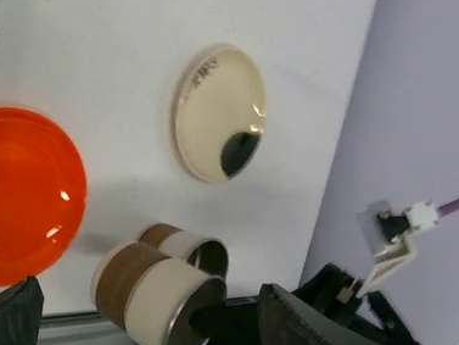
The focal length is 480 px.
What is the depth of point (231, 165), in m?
0.585
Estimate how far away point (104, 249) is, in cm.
50.2
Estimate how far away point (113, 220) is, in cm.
50.0
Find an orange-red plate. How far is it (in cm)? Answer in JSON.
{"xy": [29, 193], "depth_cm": 41.9}
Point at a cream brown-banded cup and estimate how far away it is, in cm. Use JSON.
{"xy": [149, 291], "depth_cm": 38.9}
